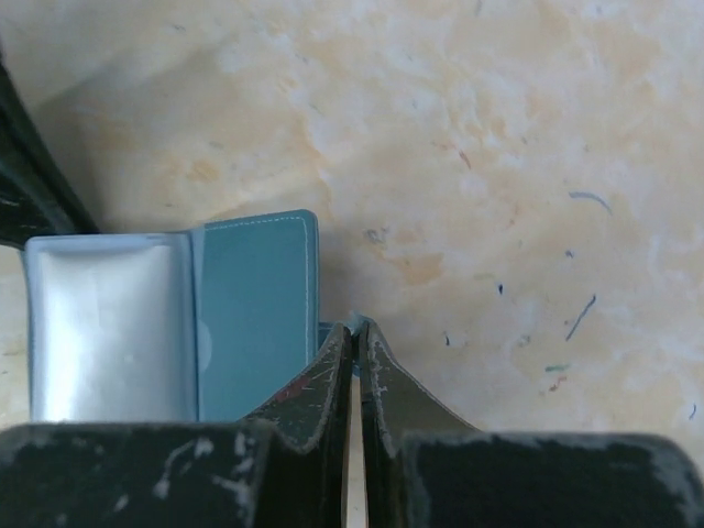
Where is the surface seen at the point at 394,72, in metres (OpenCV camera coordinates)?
(0.020, -0.090, 0.223)

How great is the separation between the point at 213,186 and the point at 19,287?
107 millimetres

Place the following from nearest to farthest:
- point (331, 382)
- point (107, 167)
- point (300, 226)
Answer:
point (331, 382) < point (300, 226) < point (107, 167)

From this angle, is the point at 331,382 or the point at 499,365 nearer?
the point at 331,382

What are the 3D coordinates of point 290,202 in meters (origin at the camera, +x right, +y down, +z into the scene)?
(-0.028, -0.029, 0.225)

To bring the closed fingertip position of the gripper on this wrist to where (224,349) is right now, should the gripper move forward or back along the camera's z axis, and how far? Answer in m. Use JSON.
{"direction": "forward", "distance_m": 0.046}

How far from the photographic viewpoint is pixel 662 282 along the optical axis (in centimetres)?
21.1

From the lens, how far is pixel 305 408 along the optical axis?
0.083 metres

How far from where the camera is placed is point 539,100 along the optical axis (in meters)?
0.218

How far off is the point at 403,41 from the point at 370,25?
1.7 cm

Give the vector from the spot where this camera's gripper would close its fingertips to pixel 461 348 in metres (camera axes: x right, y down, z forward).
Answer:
(0.048, 0.017, 0.068)

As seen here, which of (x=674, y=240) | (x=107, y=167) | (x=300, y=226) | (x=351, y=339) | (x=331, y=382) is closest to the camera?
(x=331, y=382)

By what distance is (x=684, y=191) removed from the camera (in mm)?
212

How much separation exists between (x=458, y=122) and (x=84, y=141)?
0.179 metres

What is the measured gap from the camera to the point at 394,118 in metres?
0.222

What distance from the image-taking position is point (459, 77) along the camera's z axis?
0.221m

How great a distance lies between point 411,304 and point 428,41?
124mm

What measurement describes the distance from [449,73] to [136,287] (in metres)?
0.170

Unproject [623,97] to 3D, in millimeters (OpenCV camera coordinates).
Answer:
(126, -78, 215)

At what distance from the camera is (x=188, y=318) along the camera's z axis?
0.208 meters

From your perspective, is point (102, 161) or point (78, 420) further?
point (102, 161)

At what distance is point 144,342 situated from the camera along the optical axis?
0.203 meters

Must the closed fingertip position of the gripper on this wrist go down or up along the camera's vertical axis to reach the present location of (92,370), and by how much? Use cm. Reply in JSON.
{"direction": "down", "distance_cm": 2.2}

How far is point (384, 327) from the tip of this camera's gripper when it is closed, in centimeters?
7.3

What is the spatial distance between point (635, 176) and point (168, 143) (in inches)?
8.64

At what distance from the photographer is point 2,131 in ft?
0.590

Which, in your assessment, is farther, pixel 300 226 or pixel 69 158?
pixel 69 158
